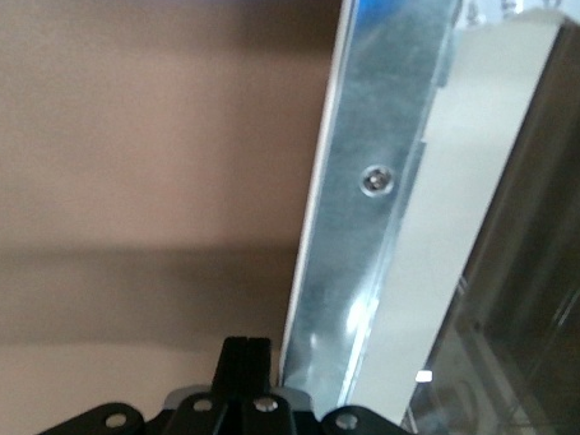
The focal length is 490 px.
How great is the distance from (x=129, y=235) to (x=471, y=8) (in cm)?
11.2

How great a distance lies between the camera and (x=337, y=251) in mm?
111

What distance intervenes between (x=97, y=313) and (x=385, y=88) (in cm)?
12.5

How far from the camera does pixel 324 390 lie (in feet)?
0.45

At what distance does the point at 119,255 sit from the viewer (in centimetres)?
15.3

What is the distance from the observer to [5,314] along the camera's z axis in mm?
162

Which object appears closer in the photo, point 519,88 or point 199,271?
point 519,88

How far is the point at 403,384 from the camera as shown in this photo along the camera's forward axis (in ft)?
0.53

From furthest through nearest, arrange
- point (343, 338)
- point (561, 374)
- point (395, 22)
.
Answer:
point (561, 374), point (343, 338), point (395, 22)

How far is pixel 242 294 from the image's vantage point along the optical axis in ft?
0.55

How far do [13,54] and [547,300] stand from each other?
0.19 meters

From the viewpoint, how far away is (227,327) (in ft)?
0.58

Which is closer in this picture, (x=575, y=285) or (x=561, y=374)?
(x=575, y=285)

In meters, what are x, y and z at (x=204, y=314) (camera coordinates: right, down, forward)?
(-0.029, 0.033, 0.171)

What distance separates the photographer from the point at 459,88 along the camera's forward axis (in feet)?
0.34

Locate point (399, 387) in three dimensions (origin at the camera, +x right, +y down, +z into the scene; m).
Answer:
(0.036, 0.055, 0.163)

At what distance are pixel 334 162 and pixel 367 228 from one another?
18 mm

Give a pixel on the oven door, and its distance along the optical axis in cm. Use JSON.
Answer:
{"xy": [381, 174], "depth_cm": 10.1}
